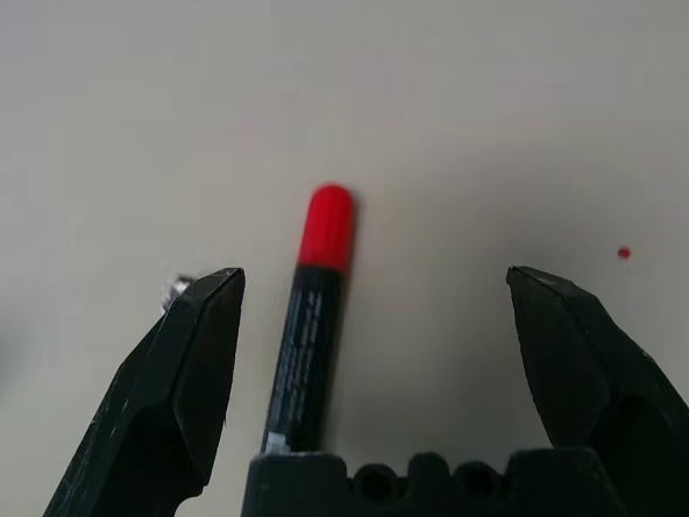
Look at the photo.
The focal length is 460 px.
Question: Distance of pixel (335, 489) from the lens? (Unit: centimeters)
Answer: Its depth is about 6.0 cm.

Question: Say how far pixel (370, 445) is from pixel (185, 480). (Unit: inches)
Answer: ~3.2 in

